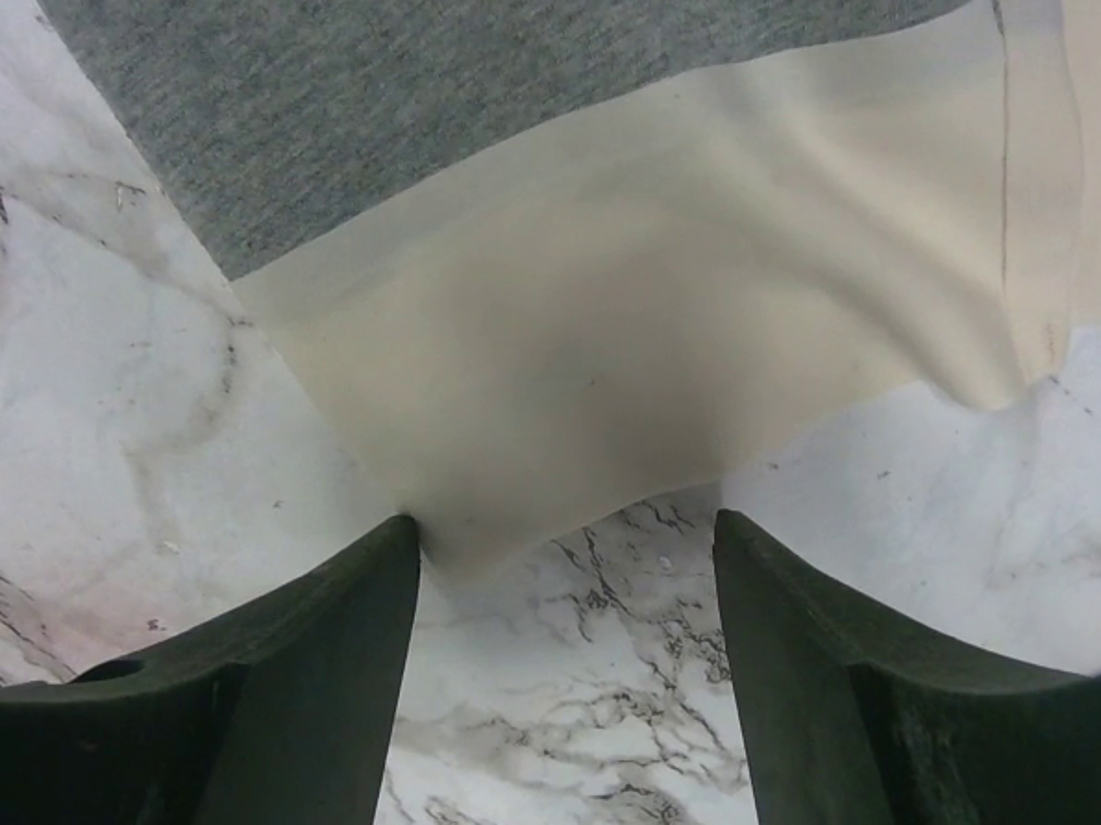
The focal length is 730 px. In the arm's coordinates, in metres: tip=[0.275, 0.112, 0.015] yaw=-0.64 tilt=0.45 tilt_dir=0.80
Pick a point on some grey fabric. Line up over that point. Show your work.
Grey fabric: at (282, 106)
Where the gripper would land: (566, 518)
Gap right in the picture ≈ -0.043 m
Gap up in the picture ≈ 0.080 m
Picture right, in the arm's axes = (cos(yaw), sin(yaw)) = (cos(-0.64), sin(-0.64)) = (0.802, -0.597)
Picture up, in the arm's axes = (-sin(yaw), cos(yaw)) = (0.597, 0.802)
Move = gap right * picture right + gap up * picture up = -0.043 * (0.802, -0.597) + 0.080 * (0.597, 0.802) = (0.013, 0.090) m
Target = tip + move = (0.275, 0.112) + (0.013, 0.090) = (0.288, 0.202) m
Length of the move = sqrt(0.013^2 + 0.090^2) = 0.091 m
Lined up before the move (within 0.02 m)? 0.091 >= 0.02, so no
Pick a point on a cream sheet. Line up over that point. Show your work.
Cream sheet: at (622, 300)
Where the gripper would land: (566, 518)
Gap right in the picture ≈ 0.012 m
Gap up in the picture ≈ 0.046 m
Picture right, in the arm's axes = (cos(yaw), sin(yaw)) = (cos(-0.64), sin(-0.64)) = (0.802, -0.597)
Picture up, in the arm's axes = (-sin(yaw), cos(yaw)) = (0.597, 0.802)
Move = gap right * picture right + gap up * picture up = 0.012 * (0.802, -0.597) + 0.046 * (0.597, 0.802) = (0.037, 0.030) m
Target = tip + move = (0.275, 0.112) + (0.037, 0.030) = (0.312, 0.142) m
Length of the move = sqrt(0.037^2 + 0.030^2) = 0.048 m
Lined up before the move (within 0.02 m)? 0.048 >= 0.02, so no
